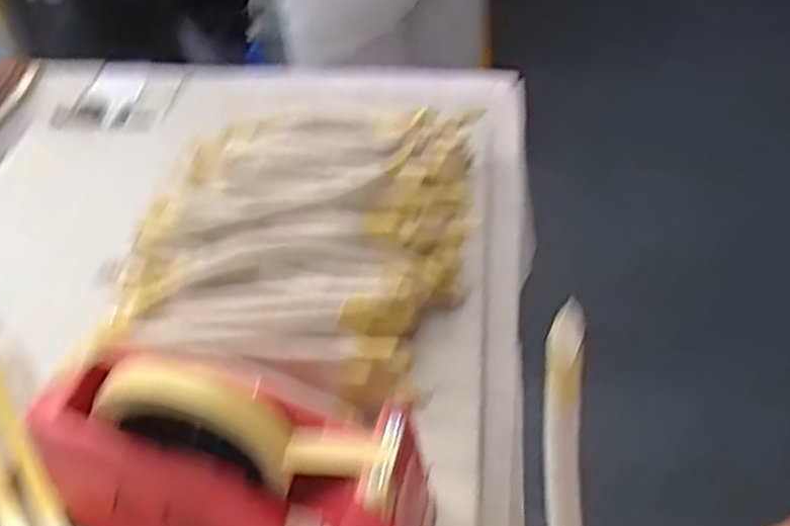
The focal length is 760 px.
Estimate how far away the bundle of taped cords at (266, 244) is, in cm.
54.4
